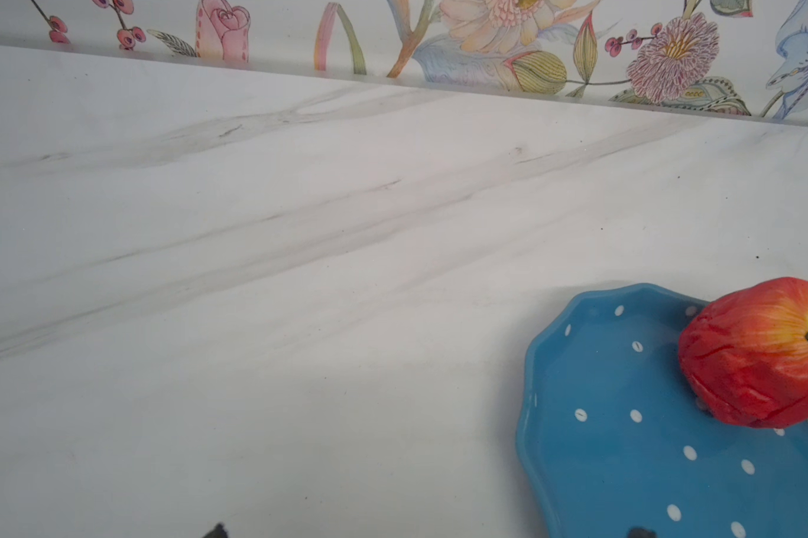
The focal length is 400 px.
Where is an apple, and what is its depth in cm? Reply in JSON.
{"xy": [771, 347], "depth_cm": 17.9}
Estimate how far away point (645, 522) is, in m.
0.193
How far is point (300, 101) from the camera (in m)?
0.337
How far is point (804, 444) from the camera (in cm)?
22.3
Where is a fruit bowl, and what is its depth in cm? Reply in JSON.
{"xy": [767, 505], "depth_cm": 20.5}
